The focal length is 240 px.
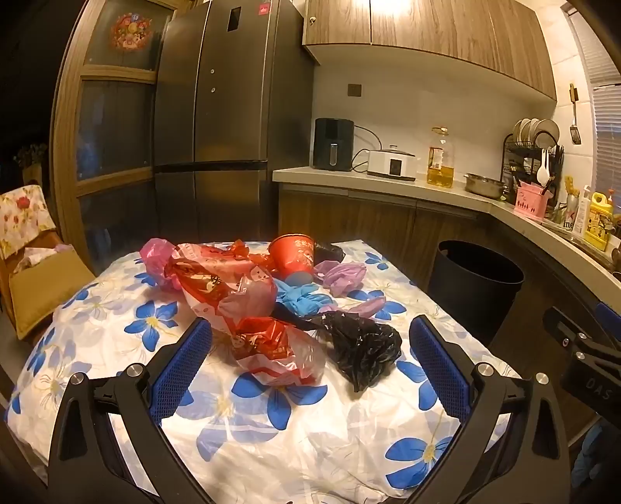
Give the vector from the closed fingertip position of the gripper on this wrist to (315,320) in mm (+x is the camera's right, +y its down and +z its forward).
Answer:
(8, 44, 147)

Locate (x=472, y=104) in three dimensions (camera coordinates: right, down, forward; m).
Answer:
(1.049, -0.956, 1.036)

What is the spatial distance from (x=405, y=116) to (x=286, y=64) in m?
0.788

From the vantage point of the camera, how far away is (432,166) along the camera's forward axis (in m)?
1.116

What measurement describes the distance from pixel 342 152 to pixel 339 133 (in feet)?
0.355

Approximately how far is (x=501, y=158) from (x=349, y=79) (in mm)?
1123

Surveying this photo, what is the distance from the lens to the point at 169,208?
3.672 feet

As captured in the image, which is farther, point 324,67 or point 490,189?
point 324,67

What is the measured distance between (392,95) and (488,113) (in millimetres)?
664

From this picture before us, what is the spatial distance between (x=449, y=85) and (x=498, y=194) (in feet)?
2.491

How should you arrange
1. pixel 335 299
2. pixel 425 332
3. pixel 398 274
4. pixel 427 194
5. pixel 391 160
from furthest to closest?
pixel 391 160, pixel 427 194, pixel 398 274, pixel 335 299, pixel 425 332

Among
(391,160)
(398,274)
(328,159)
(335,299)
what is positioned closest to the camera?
(335,299)

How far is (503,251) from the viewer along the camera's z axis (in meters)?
0.677

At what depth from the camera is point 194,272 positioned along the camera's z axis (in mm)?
262

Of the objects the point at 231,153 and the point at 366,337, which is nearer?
the point at 366,337

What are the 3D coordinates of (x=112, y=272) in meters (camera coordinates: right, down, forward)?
(-0.449, 0.043, 0.412)

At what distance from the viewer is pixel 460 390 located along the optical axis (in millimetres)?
60

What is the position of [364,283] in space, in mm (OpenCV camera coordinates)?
(110, 58, 461)

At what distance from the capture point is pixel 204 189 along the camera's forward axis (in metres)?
1.012

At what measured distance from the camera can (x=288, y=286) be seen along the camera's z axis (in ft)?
1.224

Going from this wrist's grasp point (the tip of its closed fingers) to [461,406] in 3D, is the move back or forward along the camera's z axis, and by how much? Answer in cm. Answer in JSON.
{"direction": "back", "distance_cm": 7.4}

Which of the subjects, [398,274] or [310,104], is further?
[310,104]

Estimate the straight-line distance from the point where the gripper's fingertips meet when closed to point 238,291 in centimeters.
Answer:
11.4

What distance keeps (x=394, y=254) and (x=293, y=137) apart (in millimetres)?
789

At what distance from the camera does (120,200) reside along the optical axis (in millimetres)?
971

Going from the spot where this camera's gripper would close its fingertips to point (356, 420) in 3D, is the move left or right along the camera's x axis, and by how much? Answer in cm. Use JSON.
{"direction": "right", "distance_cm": 5.0}

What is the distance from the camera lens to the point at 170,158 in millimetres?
1010
